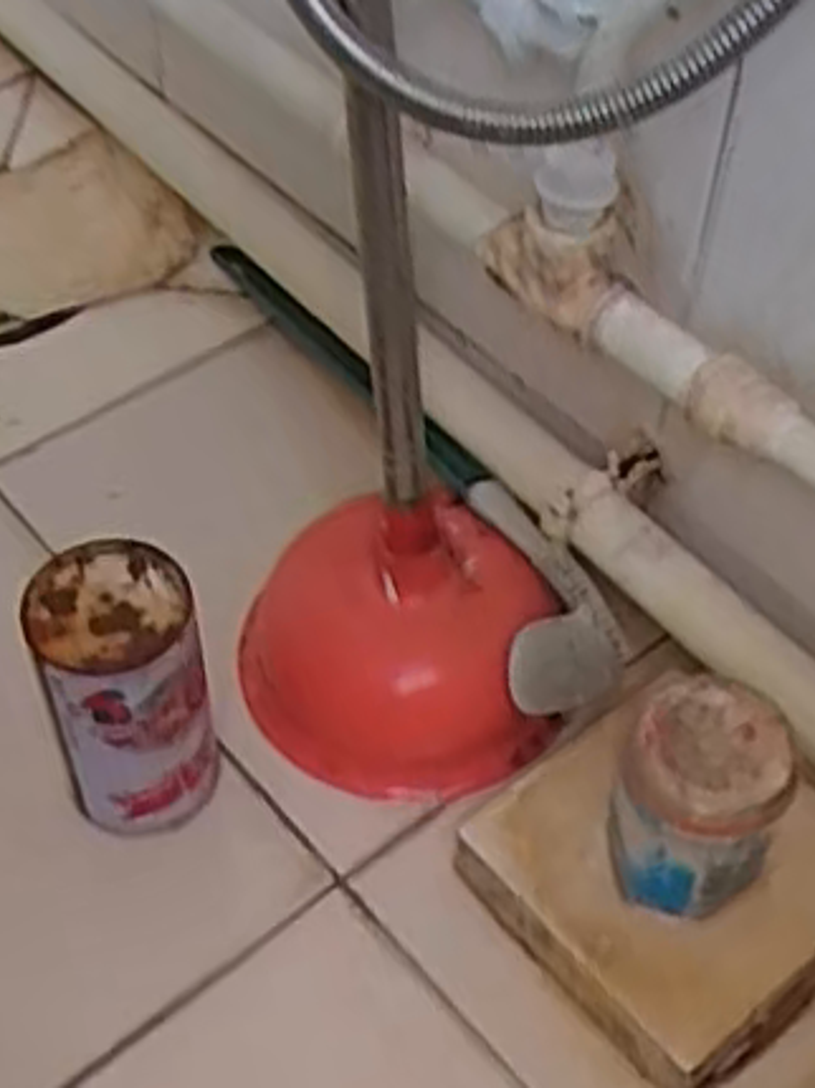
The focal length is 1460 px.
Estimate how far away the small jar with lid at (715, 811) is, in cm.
55.2
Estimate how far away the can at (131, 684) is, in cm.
60.1
